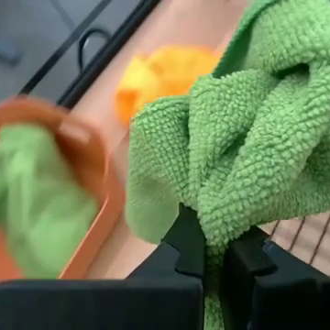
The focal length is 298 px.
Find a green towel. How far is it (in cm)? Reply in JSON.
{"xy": [233, 215], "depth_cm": 8.0}
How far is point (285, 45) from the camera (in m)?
0.09
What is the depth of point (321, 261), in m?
0.35
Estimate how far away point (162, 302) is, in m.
0.04
